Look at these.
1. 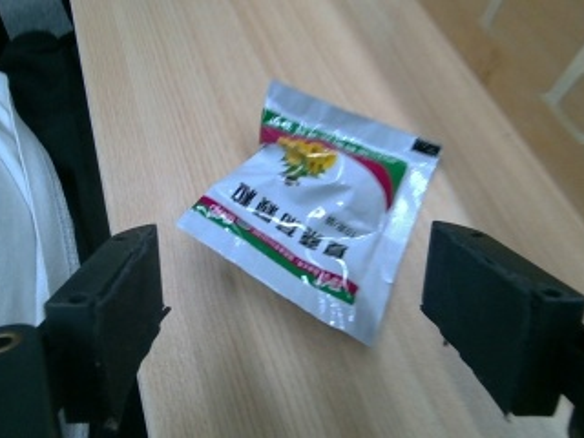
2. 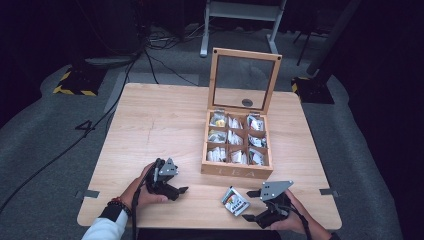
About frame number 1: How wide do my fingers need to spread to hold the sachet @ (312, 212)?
2.6 inches

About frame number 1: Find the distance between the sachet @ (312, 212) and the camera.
5.4 inches

